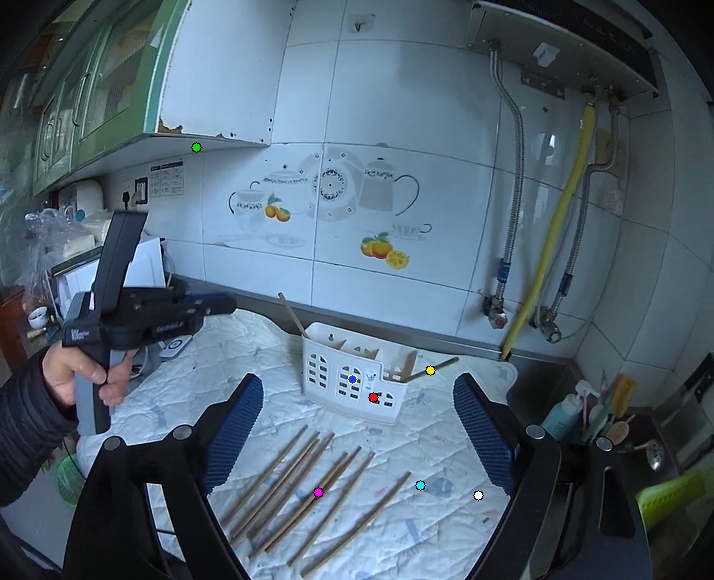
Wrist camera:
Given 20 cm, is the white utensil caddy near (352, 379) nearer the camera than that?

no

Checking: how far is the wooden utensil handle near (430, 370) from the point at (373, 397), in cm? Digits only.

12.4

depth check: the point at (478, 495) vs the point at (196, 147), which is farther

point at (196, 147)

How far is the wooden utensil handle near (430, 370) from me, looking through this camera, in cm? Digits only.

38.1

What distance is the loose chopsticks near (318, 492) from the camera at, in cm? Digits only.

32.7

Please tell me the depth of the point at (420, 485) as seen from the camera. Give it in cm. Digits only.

35.2

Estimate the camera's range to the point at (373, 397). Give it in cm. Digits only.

45.2

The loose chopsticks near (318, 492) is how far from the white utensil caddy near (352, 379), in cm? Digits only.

19.6

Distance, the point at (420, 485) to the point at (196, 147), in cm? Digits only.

76.0

